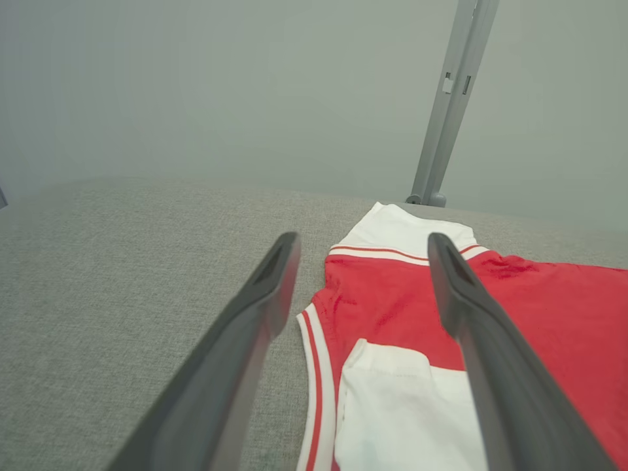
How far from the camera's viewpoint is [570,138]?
0.609 metres

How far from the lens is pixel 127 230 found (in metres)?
0.318

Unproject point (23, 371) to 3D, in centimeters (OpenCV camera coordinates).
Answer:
(-16.9, 7.9, 20.0)

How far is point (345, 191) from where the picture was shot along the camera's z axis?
0.724 metres

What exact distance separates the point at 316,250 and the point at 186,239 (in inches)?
4.69

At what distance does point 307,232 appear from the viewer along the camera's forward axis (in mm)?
326

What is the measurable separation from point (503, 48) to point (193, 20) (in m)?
0.563

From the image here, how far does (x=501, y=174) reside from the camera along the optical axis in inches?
26.54

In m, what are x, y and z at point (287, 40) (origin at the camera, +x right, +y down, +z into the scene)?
(-0.047, -0.350, 0.564)

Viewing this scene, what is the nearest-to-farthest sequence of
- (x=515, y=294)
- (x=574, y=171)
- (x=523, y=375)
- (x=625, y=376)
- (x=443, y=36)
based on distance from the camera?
(x=523, y=375) → (x=625, y=376) → (x=515, y=294) → (x=443, y=36) → (x=574, y=171)

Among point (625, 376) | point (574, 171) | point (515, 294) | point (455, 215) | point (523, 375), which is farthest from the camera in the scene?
point (574, 171)

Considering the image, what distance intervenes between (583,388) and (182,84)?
2.388 ft

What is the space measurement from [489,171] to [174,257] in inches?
26.17

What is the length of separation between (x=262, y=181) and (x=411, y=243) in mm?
485

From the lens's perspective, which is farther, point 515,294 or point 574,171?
point 574,171

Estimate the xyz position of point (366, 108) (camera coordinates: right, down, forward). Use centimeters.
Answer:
(10.3, -25.3, 61.6)

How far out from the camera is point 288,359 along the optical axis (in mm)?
208

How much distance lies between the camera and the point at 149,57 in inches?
23.93

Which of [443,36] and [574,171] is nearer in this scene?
[443,36]

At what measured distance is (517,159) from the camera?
0.650 m

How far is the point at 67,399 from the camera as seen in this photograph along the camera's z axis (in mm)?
187

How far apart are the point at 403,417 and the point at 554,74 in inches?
27.36

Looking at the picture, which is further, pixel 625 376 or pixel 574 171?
pixel 574 171
